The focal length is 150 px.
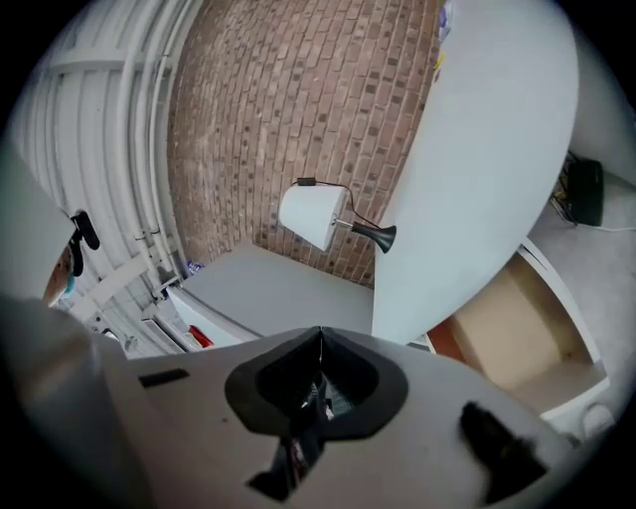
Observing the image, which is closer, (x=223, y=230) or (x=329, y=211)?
(x=329, y=211)

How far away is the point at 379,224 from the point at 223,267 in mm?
850

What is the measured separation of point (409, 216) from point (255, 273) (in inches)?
28.63

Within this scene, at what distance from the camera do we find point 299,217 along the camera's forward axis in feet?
1.444

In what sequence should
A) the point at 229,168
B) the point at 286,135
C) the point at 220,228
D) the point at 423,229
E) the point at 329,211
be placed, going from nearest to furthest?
the point at 423,229 < the point at 329,211 < the point at 286,135 < the point at 229,168 < the point at 220,228

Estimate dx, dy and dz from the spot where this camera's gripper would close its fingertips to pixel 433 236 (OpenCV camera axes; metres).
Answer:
(0.221, -0.086, 0.139)

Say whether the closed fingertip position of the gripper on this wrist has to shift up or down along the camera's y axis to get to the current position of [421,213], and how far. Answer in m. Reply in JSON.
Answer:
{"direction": "up", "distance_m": 0.150}

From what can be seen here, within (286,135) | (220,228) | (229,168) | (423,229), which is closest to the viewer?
(423,229)

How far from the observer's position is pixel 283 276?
783mm

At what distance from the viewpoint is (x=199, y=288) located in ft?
1.842

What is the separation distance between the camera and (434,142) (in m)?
0.301

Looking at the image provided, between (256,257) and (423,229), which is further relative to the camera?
(256,257)

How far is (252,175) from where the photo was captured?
78.5cm

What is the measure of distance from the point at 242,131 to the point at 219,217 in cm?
64.3

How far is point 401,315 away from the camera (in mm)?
264

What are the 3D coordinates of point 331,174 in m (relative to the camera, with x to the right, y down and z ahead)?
(0.050, -0.388, 0.685)

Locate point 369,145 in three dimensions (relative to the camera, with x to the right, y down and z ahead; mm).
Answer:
(217, -487, 575)

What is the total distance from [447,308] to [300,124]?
867mm

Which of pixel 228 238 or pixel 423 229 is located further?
pixel 228 238

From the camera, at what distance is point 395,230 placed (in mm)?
451

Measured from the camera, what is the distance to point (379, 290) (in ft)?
1.434

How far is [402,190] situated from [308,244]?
0.596 meters

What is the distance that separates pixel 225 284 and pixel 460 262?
31.65 inches

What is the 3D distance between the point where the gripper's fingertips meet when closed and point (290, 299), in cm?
59.9

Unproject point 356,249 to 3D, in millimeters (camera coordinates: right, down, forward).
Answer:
(202, -26, 847)

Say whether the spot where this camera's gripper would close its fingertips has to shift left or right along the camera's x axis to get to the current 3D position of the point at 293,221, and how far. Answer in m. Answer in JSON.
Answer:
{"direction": "left", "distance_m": 0.079}

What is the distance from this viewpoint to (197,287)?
0.560 meters
